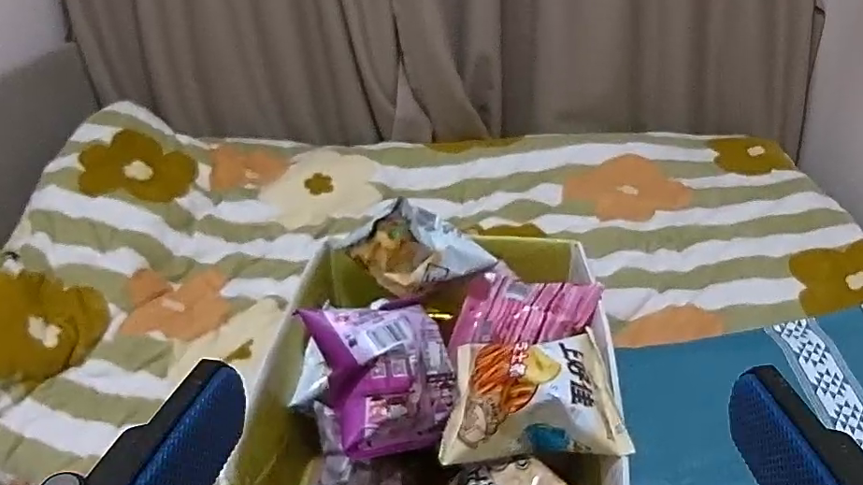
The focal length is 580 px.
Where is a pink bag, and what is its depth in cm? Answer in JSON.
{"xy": [524, 306], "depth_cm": 47.1}
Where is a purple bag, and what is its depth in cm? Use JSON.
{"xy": [388, 390], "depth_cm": 37.3}
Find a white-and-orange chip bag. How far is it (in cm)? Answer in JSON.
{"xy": [538, 404], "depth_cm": 36.2}
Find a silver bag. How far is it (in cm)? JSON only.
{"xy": [411, 254], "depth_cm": 49.9}
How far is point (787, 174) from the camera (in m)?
1.349
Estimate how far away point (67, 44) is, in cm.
129.7
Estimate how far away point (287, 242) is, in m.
1.115
